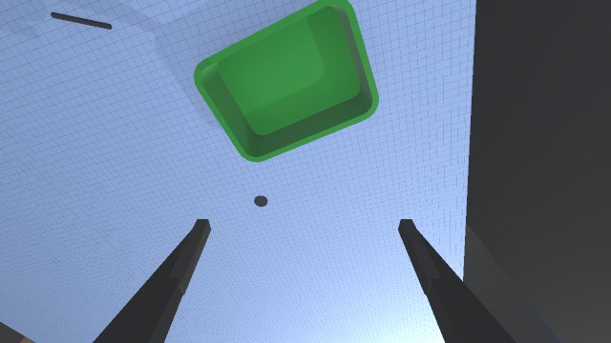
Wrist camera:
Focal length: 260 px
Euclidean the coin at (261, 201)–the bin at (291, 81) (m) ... 0.18
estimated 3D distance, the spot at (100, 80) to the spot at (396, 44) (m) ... 0.33
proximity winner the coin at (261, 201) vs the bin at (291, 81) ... bin
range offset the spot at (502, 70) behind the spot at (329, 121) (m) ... 0.42
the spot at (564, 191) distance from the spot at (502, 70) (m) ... 0.34
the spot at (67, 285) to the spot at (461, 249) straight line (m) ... 0.71
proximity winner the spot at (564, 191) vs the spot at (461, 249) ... spot at (461, 249)
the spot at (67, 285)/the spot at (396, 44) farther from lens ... spot at (67, 285)
